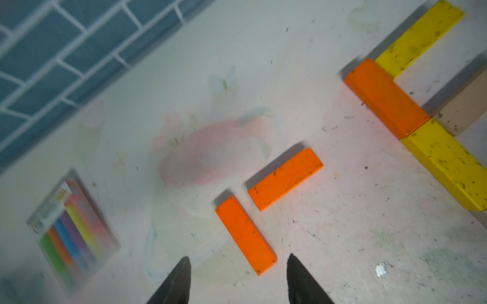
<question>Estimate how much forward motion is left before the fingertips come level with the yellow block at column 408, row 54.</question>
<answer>About 15.2 cm</answer>
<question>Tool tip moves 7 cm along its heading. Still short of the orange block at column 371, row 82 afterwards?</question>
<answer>Yes</answer>
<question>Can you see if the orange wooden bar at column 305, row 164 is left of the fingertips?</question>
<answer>No</answer>
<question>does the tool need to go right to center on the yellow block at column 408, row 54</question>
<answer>Yes</answer>
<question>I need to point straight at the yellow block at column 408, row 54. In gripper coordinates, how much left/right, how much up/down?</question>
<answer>Right 18.4 cm, then up 10.2 cm</answer>
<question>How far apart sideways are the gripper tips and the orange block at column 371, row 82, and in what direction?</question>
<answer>Right 14.7 cm</answer>
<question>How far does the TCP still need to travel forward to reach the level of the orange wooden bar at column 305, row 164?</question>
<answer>About 11.3 cm</answer>
